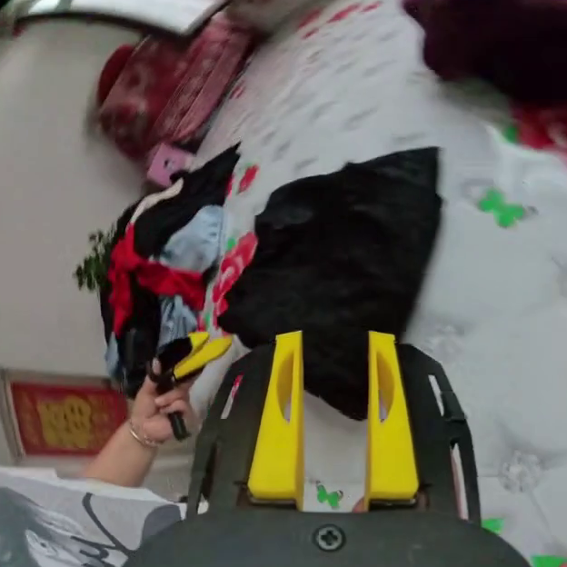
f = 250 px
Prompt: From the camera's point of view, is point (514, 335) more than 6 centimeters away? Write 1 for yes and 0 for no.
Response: 1

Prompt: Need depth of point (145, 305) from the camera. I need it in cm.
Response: Depth: 77.4 centimeters.

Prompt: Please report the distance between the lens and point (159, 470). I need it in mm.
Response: Roughly 1982 millimeters from the viewpoint.

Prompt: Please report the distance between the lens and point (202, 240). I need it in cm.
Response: Depth: 65.3 centimeters.

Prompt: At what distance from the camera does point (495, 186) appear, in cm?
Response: I'd say 19.4 centimeters.

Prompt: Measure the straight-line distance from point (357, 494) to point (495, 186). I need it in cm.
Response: About 36.4 centimeters, straight-line.

